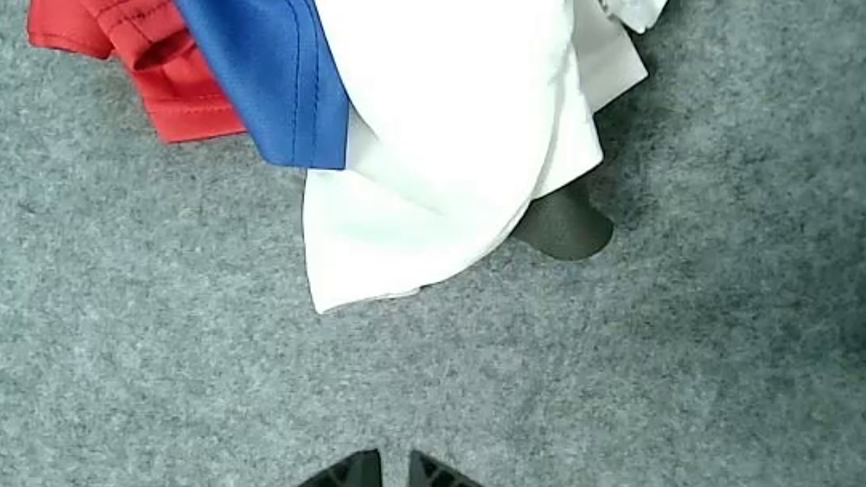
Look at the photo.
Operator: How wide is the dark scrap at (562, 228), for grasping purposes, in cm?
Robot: 2.1 centimeters
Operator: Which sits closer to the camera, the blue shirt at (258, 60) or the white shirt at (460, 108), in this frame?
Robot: the white shirt
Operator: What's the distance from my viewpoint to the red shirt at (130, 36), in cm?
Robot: 23.0 centimeters
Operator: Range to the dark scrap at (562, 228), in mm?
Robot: 189 millimeters
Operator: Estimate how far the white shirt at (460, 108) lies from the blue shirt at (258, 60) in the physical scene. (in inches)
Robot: 2.7 inches
